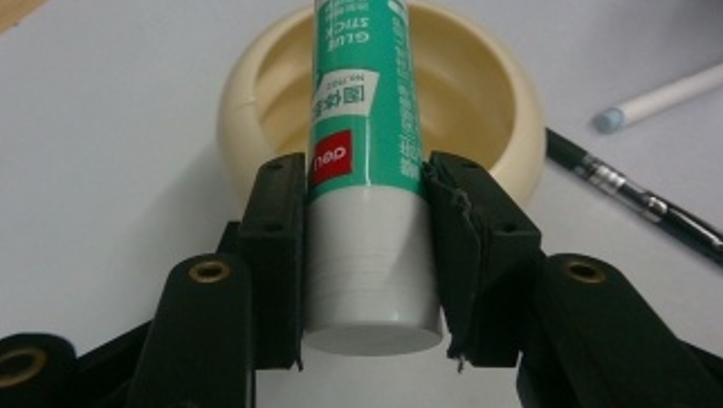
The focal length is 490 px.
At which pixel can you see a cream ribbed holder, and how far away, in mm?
[472,99], 169 mm

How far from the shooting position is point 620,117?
0.262 meters

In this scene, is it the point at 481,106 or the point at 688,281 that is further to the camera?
the point at 688,281

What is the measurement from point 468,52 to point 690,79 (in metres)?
0.184

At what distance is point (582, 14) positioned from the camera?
0.312 metres

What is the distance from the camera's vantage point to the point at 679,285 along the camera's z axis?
0.234m

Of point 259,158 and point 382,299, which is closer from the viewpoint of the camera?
point 382,299

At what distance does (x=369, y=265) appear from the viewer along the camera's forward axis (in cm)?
7.8

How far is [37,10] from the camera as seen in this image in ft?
0.905

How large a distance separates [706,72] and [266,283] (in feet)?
1.000

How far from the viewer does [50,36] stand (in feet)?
0.876

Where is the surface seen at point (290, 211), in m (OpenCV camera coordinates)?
(-0.011, 0.001, 0.073)

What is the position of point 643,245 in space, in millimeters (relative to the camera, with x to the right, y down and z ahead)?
(132, 19, 241)

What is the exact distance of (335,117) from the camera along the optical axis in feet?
0.292

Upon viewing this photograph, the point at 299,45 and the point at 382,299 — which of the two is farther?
the point at 299,45

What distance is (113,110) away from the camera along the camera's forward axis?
0.248 meters

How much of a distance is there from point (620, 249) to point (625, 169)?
0.047m

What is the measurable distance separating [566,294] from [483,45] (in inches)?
4.42
